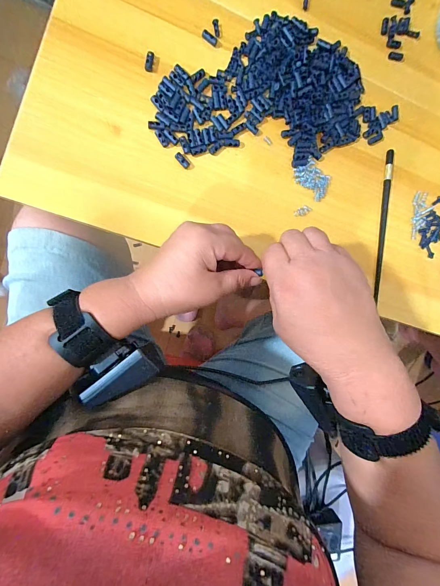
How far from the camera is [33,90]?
289mm

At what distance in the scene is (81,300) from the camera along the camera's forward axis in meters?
0.223

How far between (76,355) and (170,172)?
21.6cm

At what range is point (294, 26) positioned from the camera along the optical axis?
1.085ft

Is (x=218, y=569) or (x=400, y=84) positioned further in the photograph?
(x=400, y=84)

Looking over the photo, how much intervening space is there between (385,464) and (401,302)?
0.772ft

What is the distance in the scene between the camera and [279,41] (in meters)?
0.328

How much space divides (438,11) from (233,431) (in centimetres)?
57.9

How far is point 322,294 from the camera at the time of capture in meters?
0.204

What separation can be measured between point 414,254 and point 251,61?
0.318m

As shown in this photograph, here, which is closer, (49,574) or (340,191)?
(49,574)

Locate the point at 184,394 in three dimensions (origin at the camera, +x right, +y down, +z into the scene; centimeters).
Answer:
(-3.3, 9.5, 26.3)

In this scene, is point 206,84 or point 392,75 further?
point 392,75

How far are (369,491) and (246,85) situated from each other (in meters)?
0.420

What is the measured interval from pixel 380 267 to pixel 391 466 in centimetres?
24.2

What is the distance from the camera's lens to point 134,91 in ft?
1.004

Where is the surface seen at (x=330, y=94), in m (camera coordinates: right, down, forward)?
(0.135, -0.241, 0.344)

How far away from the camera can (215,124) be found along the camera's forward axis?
0.323 m

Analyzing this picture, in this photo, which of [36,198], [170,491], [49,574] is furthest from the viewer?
[36,198]

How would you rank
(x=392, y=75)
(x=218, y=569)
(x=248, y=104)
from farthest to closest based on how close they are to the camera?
1. (x=392, y=75)
2. (x=248, y=104)
3. (x=218, y=569)

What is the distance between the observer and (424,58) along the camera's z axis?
37.2 cm

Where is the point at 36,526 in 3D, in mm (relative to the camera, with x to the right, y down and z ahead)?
(-88, 112, 136)

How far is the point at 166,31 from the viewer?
0.309m
